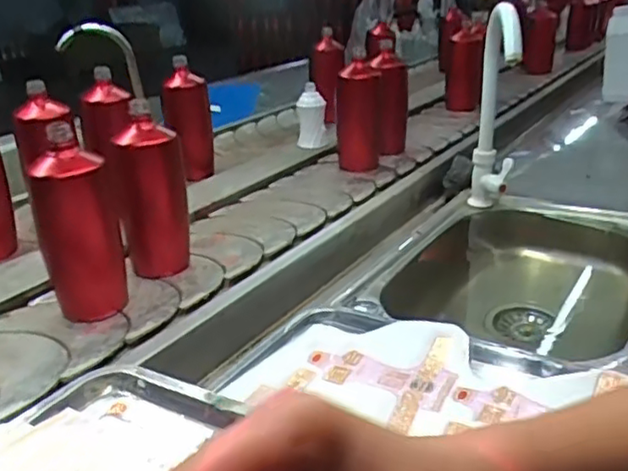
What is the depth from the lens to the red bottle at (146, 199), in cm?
78.9
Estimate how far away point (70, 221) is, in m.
0.66
